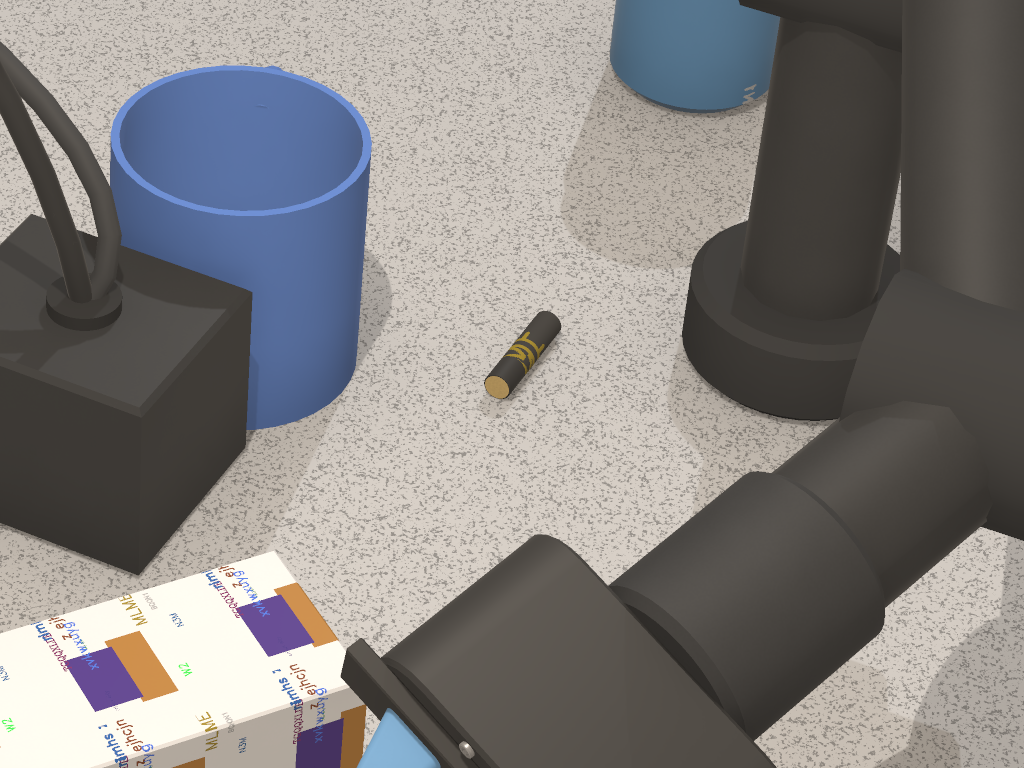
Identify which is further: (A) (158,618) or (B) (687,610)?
(A) (158,618)

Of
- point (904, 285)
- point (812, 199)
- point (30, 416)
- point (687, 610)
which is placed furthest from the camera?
point (812, 199)

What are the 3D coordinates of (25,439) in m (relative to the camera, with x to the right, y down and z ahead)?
(-0.159, 0.018, 1.104)

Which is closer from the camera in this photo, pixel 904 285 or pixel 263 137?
pixel 904 285

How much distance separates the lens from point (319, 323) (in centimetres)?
116.8

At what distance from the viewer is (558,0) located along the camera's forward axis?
55.75 inches

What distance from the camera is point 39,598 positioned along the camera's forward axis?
1.108 metres

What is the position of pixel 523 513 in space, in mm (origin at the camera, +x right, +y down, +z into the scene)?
(4, 45, 1161)

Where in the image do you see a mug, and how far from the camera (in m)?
(265, 254), 1.136 m

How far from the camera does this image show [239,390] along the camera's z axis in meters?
1.149

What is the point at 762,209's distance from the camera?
1.190 meters

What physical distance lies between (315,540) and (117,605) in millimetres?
157

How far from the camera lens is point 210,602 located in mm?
998

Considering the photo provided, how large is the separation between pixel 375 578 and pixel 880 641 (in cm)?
17.0

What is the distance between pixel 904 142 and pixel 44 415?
29.1 cm

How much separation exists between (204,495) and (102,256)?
0.316 feet

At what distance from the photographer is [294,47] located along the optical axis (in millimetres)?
1372

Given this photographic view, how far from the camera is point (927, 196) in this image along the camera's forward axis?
3.304 ft
